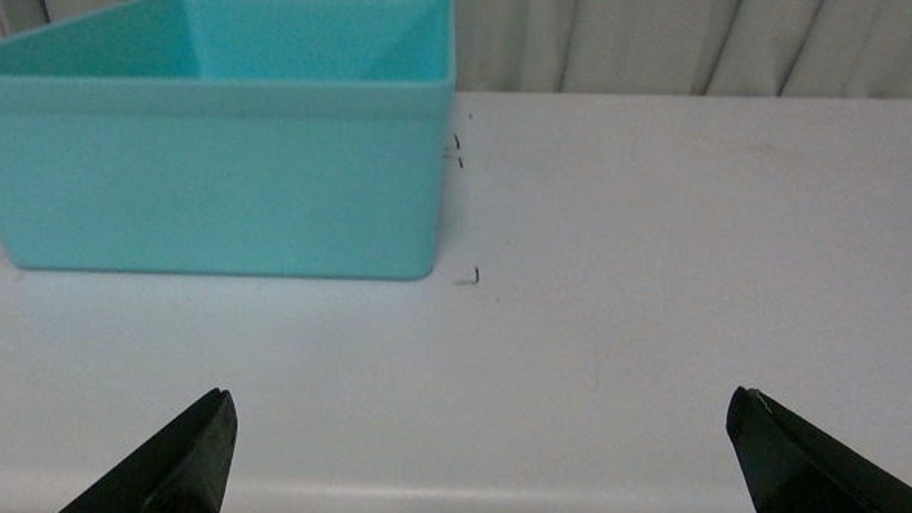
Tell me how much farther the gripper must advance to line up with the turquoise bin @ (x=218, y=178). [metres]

Around 0.219 m to go.

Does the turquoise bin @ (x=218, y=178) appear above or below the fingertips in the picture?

In the picture, the turquoise bin @ (x=218, y=178) is above the fingertips.

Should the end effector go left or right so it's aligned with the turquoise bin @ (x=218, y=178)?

My answer: left.

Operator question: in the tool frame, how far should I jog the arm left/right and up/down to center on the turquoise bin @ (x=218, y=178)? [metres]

Move the gripper 0.111 m left and 0.051 m down.

